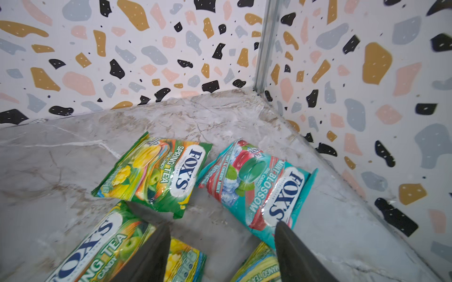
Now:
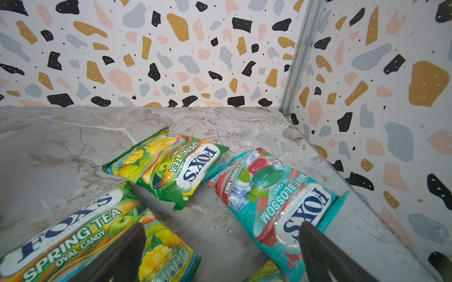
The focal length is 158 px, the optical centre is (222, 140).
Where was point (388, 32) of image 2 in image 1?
[346, 11]
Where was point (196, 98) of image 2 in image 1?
[169, 90]
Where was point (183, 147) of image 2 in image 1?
[169, 155]
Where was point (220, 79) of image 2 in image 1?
[191, 66]
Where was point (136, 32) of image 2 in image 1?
[84, 26]
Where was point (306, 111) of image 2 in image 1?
[278, 88]
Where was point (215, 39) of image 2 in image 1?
[179, 23]
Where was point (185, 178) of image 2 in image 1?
[178, 186]
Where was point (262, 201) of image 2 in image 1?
[250, 194]
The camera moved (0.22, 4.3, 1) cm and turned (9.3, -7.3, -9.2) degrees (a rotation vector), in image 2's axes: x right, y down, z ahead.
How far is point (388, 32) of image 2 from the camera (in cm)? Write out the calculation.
Match in image 1: (346, 11)
Lens distortion: small, but non-square pixels can throw off triangulation
Depth by eye ≈ 26.5 cm
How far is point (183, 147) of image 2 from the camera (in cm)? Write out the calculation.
Match in image 1: (169, 155)
Lens distortion: small
With the camera's turn undone = (169, 155) rotated by (-9.3, 7.3, 9.2) degrees = (186, 173)
Parallax in y = 173 − 147 = 26 px
Pixels from centre = 173 − 140 = 33 px
Depth = (focal length × move down − pixels from centre × move ahead) ÷ parallax = (158 × 4.3 − 33 × 1) ÷ 26 = (679.4 − 33) ÷ 26 = 646.4 ÷ 26 = 24.9 cm
